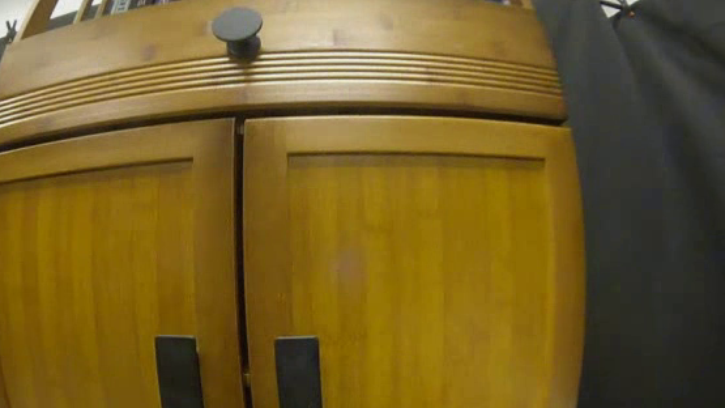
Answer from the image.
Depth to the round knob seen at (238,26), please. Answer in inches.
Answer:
roughly 11.5 inches
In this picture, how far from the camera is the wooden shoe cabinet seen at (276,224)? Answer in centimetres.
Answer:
roughly 30.4 centimetres
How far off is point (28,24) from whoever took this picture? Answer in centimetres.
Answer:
roughly 34.0 centimetres
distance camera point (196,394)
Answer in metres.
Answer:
roughly 0.243 metres
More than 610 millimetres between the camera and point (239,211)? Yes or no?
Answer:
no
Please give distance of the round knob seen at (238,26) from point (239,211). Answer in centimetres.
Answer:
roughly 16.7 centimetres
